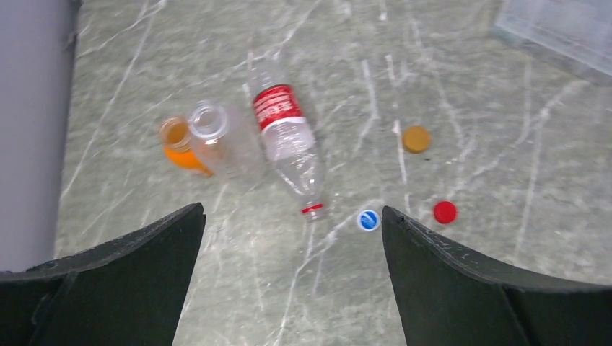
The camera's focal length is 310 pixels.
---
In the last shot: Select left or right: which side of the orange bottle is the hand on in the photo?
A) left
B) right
B
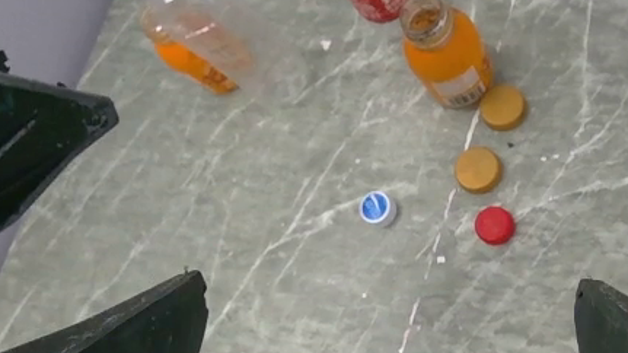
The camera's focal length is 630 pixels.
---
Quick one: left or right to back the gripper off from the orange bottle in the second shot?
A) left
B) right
A
